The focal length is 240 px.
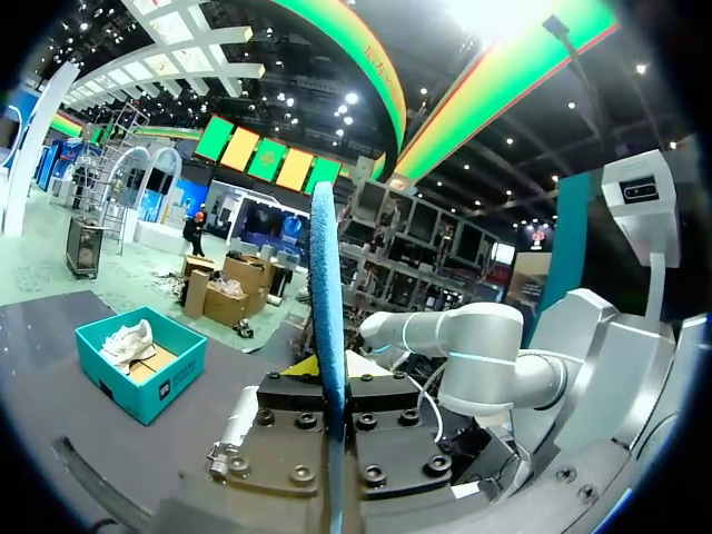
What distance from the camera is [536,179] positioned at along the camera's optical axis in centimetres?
454.3

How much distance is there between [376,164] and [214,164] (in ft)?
16.098

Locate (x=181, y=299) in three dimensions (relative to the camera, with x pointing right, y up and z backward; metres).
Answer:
(-2.159, -0.438, -2.502)

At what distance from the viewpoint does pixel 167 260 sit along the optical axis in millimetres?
3665

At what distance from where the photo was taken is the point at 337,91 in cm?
446.1

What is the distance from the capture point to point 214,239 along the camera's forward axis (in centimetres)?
577.4

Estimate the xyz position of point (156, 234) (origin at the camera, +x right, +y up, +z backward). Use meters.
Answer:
(-4.177, 0.700, -3.861)

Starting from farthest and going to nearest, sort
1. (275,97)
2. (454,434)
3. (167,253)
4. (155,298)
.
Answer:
(275,97) > (167,253) > (155,298) > (454,434)

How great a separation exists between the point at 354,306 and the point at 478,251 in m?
1.500

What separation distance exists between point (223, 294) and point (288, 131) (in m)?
5.989

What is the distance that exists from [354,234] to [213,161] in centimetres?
580.1

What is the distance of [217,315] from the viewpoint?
255.0 cm

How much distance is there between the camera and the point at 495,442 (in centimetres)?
70.7

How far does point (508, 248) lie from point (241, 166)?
27.797 feet

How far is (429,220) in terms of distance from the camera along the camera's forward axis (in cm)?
231.9

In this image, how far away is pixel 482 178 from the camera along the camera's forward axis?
5.709m

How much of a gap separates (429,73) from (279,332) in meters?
5.455

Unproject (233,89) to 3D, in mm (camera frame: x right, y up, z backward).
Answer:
(-2929, 4522, -4224)

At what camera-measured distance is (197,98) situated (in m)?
4.720

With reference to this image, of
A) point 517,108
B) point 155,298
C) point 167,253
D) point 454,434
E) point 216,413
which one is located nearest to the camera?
point 216,413

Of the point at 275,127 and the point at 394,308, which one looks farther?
the point at 275,127

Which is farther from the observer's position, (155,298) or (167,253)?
(167,253)

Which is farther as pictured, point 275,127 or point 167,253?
point 275,127
